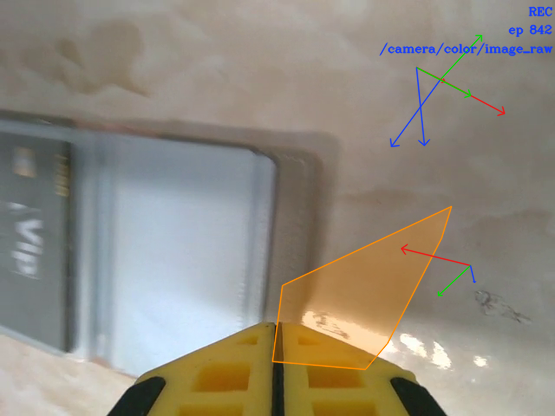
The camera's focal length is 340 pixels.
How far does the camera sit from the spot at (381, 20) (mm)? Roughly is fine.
98 mm
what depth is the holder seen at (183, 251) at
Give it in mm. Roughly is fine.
121 mm
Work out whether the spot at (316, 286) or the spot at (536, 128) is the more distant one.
the spot at (316, 286)
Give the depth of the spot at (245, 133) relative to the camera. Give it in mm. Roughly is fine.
116 mm
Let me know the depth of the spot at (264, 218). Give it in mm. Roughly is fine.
110 mm
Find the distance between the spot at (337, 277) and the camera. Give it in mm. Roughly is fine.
114 mm
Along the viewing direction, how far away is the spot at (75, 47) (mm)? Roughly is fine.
130 mm
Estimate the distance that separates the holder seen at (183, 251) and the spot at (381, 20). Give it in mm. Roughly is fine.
97 mm
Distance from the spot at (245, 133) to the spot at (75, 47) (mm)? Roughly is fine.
78 mm
